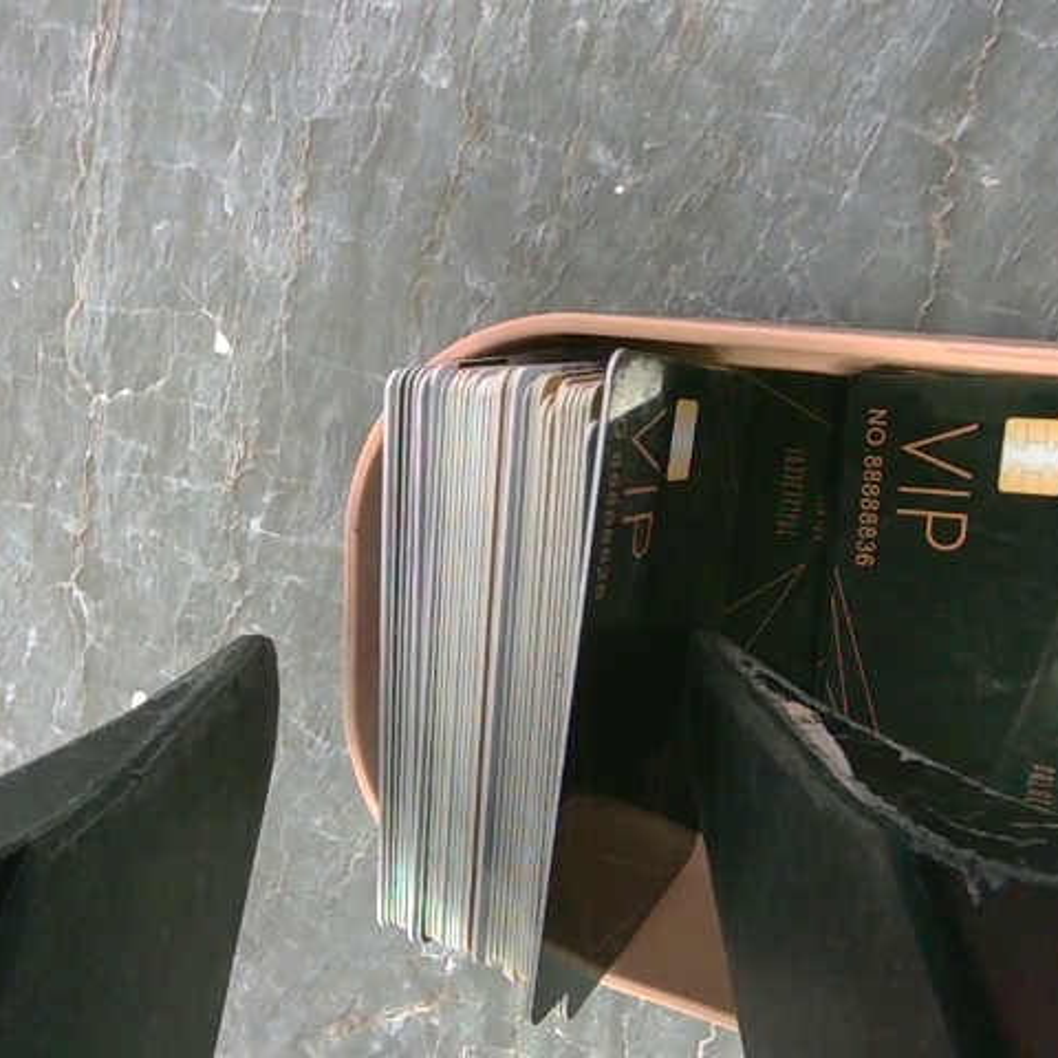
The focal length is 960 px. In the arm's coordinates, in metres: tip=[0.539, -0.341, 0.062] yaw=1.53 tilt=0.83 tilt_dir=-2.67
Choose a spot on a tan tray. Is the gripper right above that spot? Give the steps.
Tan tray: pixel (671, 968)
Spot straight below the gripper: (476, 651)
Gap right in the picture ≈ 0.033 m
Gap up in the picture ≈ -0.046 m
Picture right, in the arm's axes = (cos(yaw), sin(yaw)) = (cos(1.53), sin(1.53)) = (0.041, 0.999)
Picture up, in the arm's axes = (-sin(yaw), cos(yaw)) = (-0.999, 0.041)
Move = gap right × picture right + gap up × picture up = 0.033 × (0.041, 0.999) + (-0.046) × (-0.999, 0.041) = (0.047, 0.031) m
New position = tip + move = (0.539, -0.341) + (0.047, 0.031) = (0.586, -0.310) m
Length of the move = √(0.047² + 0.031²) = 0.056 m
Lined up (within 0.02 m)? 0.056 ≥ 0.02, so no
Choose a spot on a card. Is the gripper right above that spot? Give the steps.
Card: pixel (1048, 497)
Spot straight below the gripper: (476, 651)
Gap right in the picture ≈ 0.077 m
Gap up in the picture ≈ 0.024 m
Picture right, in the arm's axes = (cos(yaw), sin(yaw)) = (cos(1.53), sin(1.53)) = (0.041, 0.999)
Picture up, in the arm's axes = (-sin(yaw), cos(yaw)) = (-0.999, 0.041)
Move = gap right × picture right + gap up × picture up = 0.077 × (0.041, 0.999) + 0.024 × (-0.999, 0.041) = (-0.021, 0.078) m
New position = tip + move = (0.539, -0.341) + (-0.021, 0.078) = (0.518, -0.263) m
Length of the move = √((-0.021)² + 0.078²) = 0.081 m
Lined up (within 0.02 m)? 0.081 ≥ 0.02, so no
